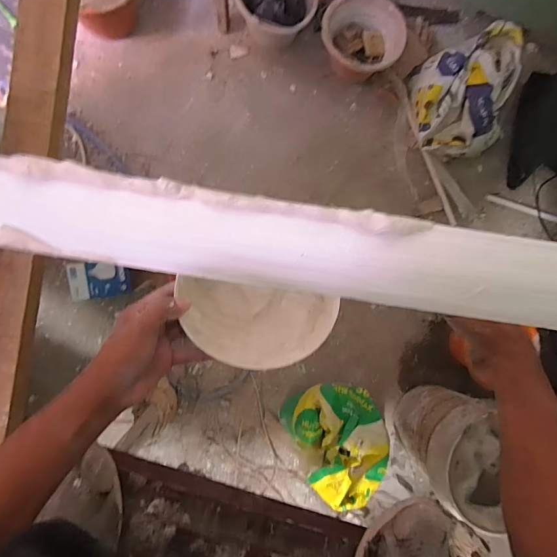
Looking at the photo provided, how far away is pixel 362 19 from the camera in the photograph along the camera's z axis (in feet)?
3.92

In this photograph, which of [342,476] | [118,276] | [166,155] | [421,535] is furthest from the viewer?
[166,155]

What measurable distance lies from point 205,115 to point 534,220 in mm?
1218

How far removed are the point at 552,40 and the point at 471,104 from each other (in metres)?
0.60

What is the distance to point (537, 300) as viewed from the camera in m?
0.30

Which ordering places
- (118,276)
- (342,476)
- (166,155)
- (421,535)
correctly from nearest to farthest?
(421,535)
(342,476)
(118,276)
(166,155)

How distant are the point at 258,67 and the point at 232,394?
109.7 centimetres

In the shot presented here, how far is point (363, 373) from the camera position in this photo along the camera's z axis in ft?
4.16

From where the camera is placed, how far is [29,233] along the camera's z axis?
0.30 metres

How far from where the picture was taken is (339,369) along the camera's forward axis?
1264 mm

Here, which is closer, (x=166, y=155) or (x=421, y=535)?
(x=421, y=535)

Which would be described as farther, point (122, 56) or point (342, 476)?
point (122, 56)

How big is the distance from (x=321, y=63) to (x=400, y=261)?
124.2 centimetres

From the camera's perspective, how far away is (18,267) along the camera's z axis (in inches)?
17.89

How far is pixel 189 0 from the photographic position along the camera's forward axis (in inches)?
50.89

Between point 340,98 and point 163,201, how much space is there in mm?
1191

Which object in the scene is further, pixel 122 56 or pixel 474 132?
pixel 122 56

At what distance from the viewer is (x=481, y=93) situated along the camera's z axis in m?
1.08

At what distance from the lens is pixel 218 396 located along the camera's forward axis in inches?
48.07

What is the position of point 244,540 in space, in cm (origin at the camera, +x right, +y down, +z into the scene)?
(-4.2, 34.0, 49.0)

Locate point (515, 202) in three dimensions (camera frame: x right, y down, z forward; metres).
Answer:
(0.860, -0.277, 1.333)

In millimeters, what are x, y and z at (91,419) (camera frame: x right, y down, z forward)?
(-181, 137, 375)

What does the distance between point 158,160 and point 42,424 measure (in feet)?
3.47
